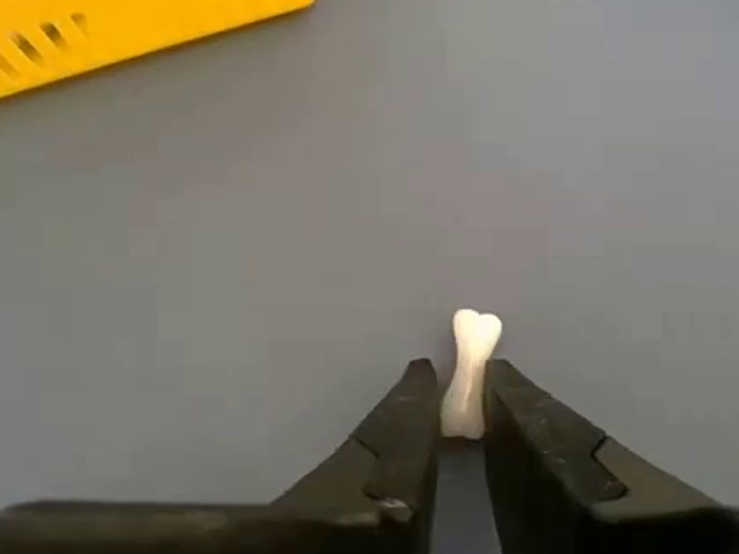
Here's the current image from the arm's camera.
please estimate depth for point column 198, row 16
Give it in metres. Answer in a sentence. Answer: The z-distance from the camera to point column 198, row 16 is 0.137 meters.
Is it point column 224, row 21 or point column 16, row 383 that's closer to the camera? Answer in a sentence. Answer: In the comparison between point column 224, row 21 and point column 16, row 383, the closer to the camera is point column 16, row 383.
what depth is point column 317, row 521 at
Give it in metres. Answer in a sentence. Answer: Point column 317, row 521 lies at roughly 0.034 meters from the camera.
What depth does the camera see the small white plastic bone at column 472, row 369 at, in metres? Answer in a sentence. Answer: Along the camera's viewing axis, the small white plastic bone at column 472, row 369 is 0.104 meters out.
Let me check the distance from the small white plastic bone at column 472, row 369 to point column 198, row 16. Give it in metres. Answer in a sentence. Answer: The segment joining the small white plastic bone at column 472, row 369 and point column 198, row 16 has a length of 0.105 meters.
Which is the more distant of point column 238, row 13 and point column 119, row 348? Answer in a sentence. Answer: Comparing point column 119, row 348 and point column 238, row 13, the more distant object is point column 238, row 13.
